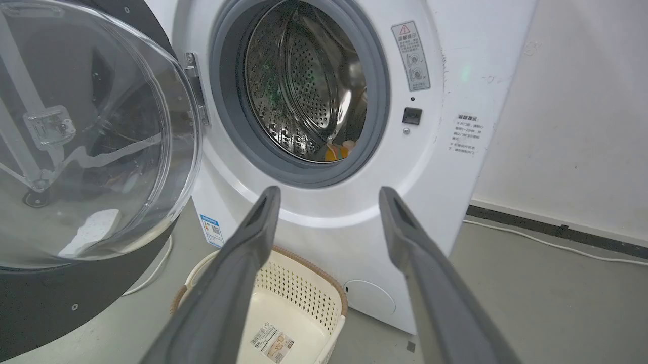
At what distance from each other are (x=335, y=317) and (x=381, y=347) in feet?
0.438

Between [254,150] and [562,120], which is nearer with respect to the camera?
[254,150]

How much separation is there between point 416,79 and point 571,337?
0.688 metres

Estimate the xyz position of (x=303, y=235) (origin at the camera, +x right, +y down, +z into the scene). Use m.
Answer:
(-0.040, 0.116, 0.521)

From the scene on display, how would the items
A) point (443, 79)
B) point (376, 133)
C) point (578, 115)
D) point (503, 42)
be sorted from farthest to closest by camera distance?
point (578, 115)
point (376, 133)
point (443, 79)
point (503, 42)

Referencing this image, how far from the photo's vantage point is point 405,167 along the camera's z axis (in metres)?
0.368

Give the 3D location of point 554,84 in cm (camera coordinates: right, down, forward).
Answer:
(61.1, -25.6, 62.5)

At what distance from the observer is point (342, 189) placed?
443mm

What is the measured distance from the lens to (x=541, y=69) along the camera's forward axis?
625 millimetres

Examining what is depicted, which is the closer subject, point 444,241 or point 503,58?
point 503,58

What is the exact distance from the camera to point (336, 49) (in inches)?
27.09

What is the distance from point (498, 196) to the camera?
2.689 feet

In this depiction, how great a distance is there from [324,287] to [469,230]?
0.589 metres

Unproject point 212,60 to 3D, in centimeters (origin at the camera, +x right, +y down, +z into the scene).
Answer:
(-19.7, -21.5, 43.8)

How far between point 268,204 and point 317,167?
40.4 centimetres

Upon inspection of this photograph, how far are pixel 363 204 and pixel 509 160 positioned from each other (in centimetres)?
61.0

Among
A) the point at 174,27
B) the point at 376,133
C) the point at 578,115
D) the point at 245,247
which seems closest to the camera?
the point at 245,247

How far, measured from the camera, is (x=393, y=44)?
0.995 feet

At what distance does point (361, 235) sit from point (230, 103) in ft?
1.177

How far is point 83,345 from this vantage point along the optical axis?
0.512 m

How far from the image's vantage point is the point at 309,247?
529mm

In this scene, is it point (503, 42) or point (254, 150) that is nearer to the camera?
point (503, 42)

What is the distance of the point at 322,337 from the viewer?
53.0 centimetres
